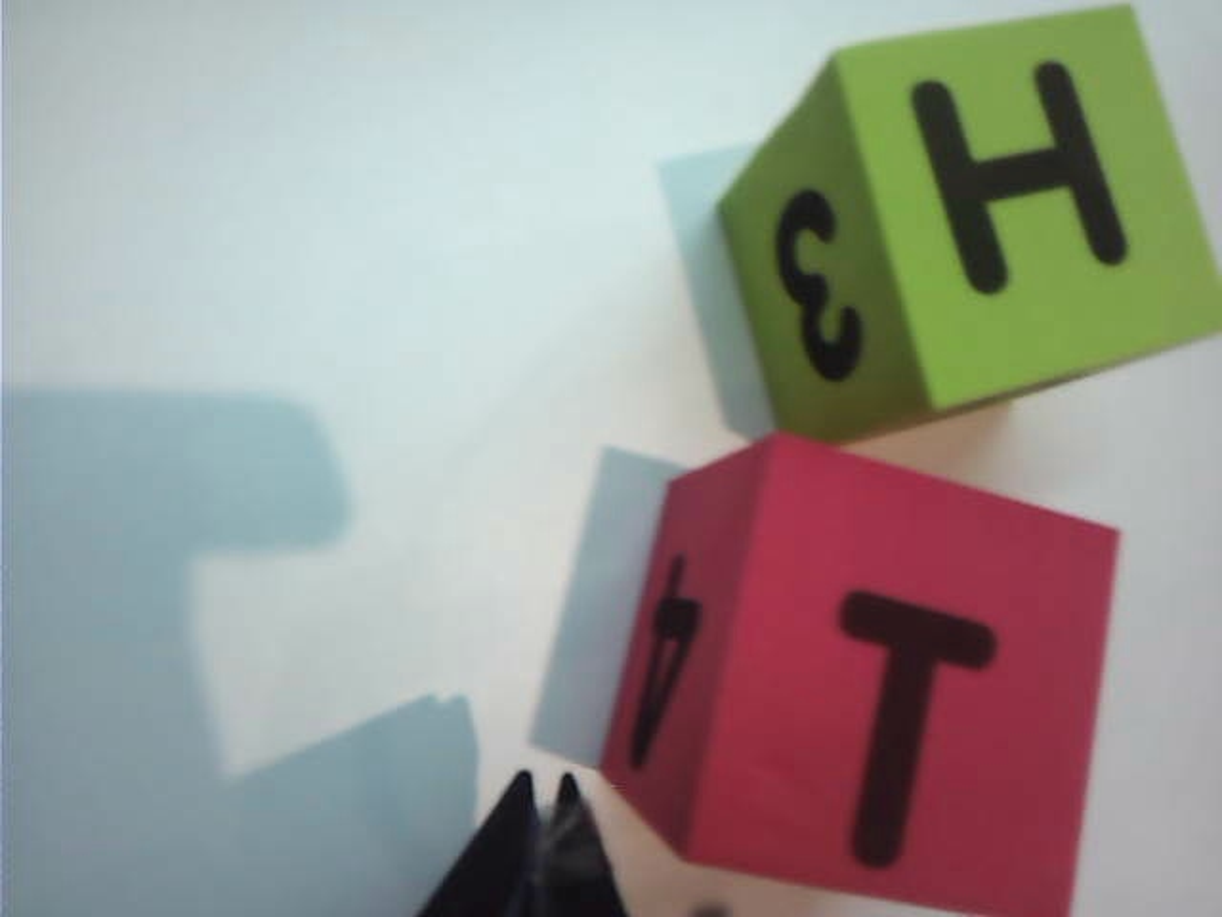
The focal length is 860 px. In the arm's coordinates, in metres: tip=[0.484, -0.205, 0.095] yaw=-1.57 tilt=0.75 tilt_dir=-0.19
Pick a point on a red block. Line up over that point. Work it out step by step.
Red block: at (854, 707)
Where the gripper would land: (516, 758)
Offset right in the picture ≈ 0.037 m
Offset up in the picture ≈ 0.011 m
Picture right, in the arm's axes = (cos(yaw), sin(yaw)) = (cos(-1.57), sin(-1.57)) = (0.001, -1.000)
Picture up, in the arm's axes = (-sin(yaw), cos(yaw)) = (1.000, 0.001)
Move = offset right × picture right + offset up × picture up = 0.037 × (0.001, -1.000) + 0.011 × (1.000, 0.001) = (0.011, -0.037) m
New position = tip + move = (0.484, -0.205) + (0.011, -0.037) = (0.495, -0.242) m
Length of the move = √(0.011² + (-0.037)²) = 0.039 m
Lined up already (within 0.02 m)? 0.039 ≥ 0.02, so no
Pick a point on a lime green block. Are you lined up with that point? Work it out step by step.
Lime green block: at (965, 228)
Where the gripper would land: (516, 758)
Offset right in the picture ≈ 0.053 m
Offset up in the picture ≈ 0.074 m
Picture right, in the arm's axes = (cos(yaw), sin(yaw)) = (cos(-1.57), sin(-1.57)) = (0.001, -1.000)
Picture up, in the arm's axes = (-sin(yaw), cos(yaw)) = (1.000, 0.001)
Move = offset right × picture right + offset up × picture up = 0.053 × (0.001, -1.000) + 0.074 × (1.000, 0.001) = (0.074, -0.053) m
New position = tip + move = (0.484, -0.205) + (0.074, -0.053) = (0.558, -0.258) m
Length of the move = √(0.074² + (-0.053)²) = 0.091 m
Lined up (within 0.02 m)? 0.091 ≥ 0.02, so no
